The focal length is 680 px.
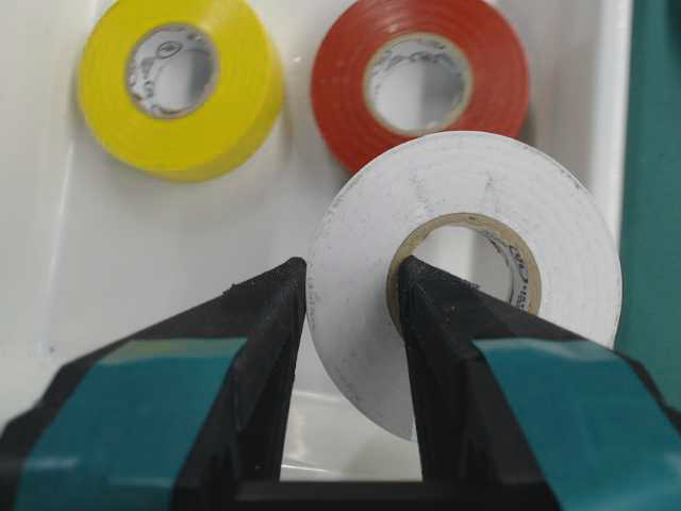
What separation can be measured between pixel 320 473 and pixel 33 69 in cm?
18.6

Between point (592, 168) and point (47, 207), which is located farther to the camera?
point (47, 207)

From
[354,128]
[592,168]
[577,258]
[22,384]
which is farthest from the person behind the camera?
[22,384]

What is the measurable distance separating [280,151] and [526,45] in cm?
9.9

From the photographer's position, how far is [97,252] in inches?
10.61

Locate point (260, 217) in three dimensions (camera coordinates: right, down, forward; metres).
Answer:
(-0.025, -0.012, 0.258)

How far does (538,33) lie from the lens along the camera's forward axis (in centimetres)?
24.8

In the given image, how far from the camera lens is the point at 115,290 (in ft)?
0.87

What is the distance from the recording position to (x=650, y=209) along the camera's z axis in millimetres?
238

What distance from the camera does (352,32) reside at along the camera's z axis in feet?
0.79

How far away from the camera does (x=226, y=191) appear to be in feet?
0.86

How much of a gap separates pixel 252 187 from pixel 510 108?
3.85 inches

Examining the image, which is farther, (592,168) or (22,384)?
(22,384)

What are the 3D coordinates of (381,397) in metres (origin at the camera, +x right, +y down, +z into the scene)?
(0.012, 0.034, 0.157)

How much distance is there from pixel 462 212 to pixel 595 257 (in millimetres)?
31

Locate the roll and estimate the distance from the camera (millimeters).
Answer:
(458, 180), 154 millimeters

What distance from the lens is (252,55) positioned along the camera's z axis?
0.25 metres

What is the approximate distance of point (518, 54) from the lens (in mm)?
232
